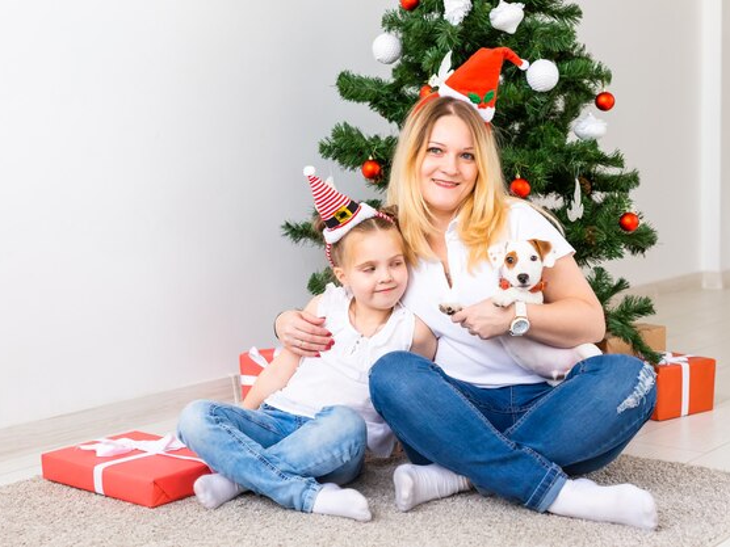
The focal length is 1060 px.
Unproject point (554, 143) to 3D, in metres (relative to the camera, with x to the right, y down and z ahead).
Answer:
(0.40, -0.27, 2.20)

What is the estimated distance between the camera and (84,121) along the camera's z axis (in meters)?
2.26

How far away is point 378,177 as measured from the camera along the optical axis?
7.62ft

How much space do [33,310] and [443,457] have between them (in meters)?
0.98

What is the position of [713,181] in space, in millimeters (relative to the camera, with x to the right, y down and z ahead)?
(1454, -383, 4390)

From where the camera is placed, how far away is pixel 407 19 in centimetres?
228

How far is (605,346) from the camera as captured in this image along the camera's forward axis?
235cm

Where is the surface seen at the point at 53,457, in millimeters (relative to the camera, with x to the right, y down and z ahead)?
(-568, 335, 1931)

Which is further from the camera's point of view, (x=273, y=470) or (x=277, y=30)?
(x=277, y=30)

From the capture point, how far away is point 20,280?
7.13 feet

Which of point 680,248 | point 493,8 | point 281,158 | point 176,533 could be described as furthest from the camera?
point 680,248

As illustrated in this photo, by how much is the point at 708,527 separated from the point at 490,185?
2.18 ft

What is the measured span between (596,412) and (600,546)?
0.74 feet

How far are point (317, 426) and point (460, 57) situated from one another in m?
0.95

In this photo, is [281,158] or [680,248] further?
[680,248]

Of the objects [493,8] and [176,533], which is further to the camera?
[493,8]

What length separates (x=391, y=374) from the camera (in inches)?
66.4

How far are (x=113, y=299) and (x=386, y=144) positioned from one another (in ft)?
2.26

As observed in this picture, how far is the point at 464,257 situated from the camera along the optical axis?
5.98 feet

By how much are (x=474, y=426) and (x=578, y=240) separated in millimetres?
729

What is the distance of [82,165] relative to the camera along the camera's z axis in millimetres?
2263

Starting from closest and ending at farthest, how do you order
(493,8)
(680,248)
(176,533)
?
(176,533), (493,8), (680,248)

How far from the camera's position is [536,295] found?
1.73m
